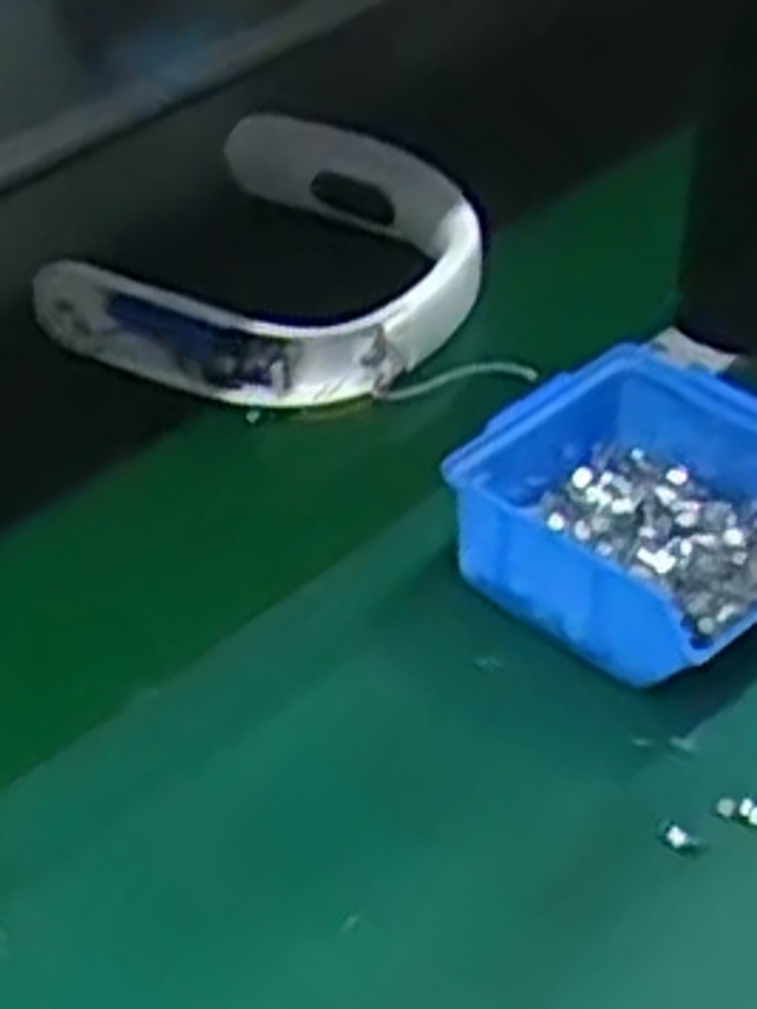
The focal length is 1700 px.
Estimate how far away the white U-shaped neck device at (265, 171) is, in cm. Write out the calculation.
Edge pixels: (36, 274), (484, 271)
True size ≈ 24.6 cm
Size in the image = √((484 - 36)² + (274 - 271)²) = 448 px
Depth = focal length × true size / size in the image = 1700 × 24.6 / 448 = 93.3 cm
